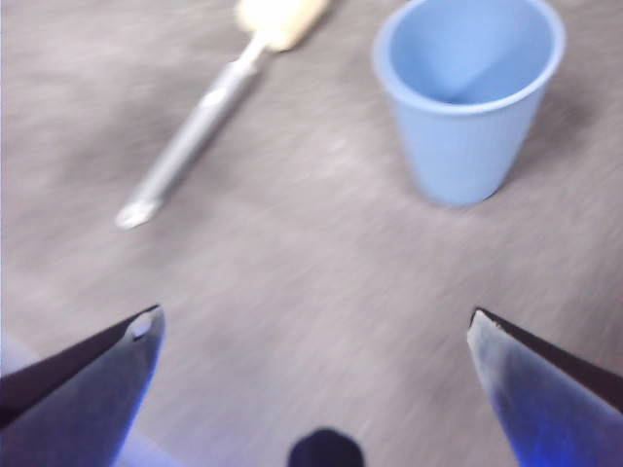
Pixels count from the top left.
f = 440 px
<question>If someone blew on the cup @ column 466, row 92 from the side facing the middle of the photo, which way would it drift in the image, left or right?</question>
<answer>right</answer>
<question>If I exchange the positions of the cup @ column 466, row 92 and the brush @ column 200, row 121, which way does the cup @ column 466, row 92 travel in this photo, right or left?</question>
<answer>left</answer>
